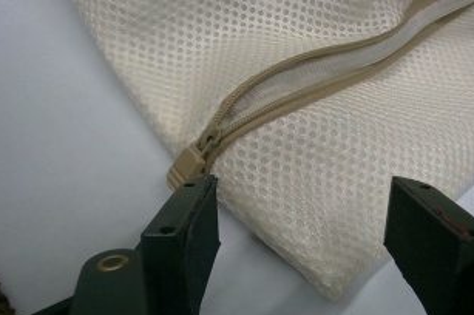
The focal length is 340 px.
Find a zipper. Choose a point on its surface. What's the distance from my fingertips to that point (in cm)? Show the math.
Where the fingertips would meet: at (298, 207), depth ≈ 11.4 cm
Zipper: at (264, 98), depth ≈ 12.7 cm
Forward = object depth − fingertip depth = 12.7 − 11.4 = 1.3 cm
Right of the fingertips ≈ -1.2 cm
Down from the fingertips ≈ -4.1 cm
Distance = √(forward² + right² + down²) = √(1.3² + (-1.2)² + (-4.1)²) = 4.5 cm
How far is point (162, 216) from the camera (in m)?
0.08
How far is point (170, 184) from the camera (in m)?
0.13
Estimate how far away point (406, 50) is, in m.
0.17
